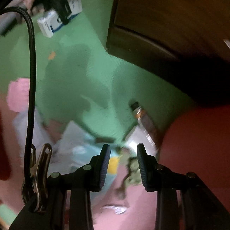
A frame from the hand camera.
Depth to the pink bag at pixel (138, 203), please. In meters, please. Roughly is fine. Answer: It's about 0.22 m away.
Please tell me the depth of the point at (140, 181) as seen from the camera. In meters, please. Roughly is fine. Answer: The camera is 0.22 m from the point at (140, 181).
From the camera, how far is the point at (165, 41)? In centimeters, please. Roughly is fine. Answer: It's 13 cm away.
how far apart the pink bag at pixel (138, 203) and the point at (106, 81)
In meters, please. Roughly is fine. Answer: ~0.33 m
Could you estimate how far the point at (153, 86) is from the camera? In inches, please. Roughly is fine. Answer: Around 9 in.
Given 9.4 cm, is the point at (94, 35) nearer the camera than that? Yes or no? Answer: no
